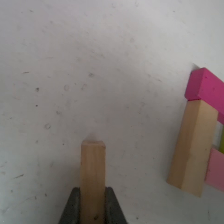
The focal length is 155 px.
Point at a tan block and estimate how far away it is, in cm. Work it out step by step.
Pixel: (92, 162)
Opposite edges: (80, 193), (104, 193)
Size in the image = 104 - 80 = 24 px
True size: about 1.4 cm
Distance = focal length * true size / size in the image = 155 * 1.4 / 24 = 9.0 cm
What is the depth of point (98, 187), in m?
0.086
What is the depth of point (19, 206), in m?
0.098
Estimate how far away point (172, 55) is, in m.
0.151
